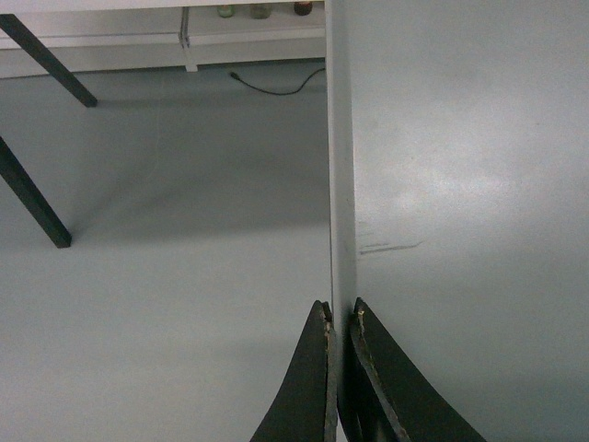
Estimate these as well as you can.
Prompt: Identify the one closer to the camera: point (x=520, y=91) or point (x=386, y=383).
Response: point (x=386, y=383)

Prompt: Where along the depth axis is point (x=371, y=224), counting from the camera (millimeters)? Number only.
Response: 111

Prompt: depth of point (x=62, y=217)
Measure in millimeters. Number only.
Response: 1062

